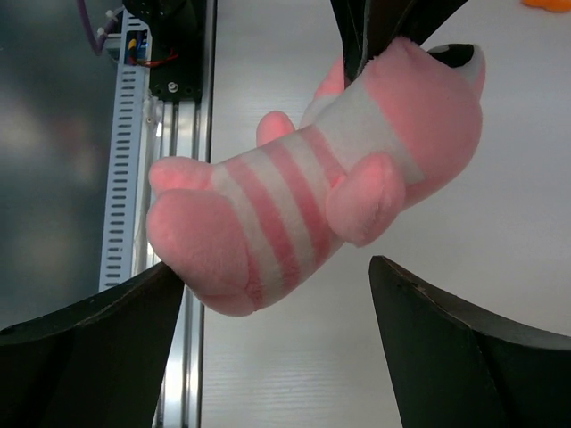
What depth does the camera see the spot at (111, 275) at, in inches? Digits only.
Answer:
16.9
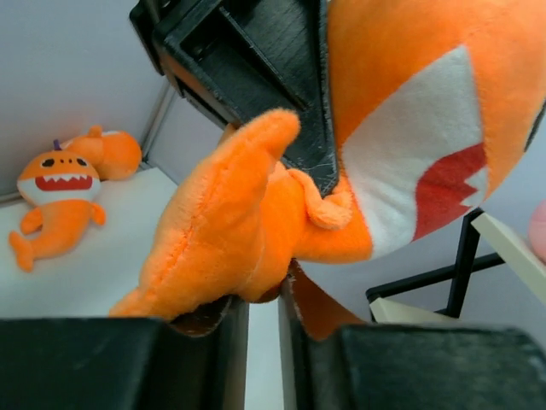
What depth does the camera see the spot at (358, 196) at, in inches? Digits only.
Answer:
5.4
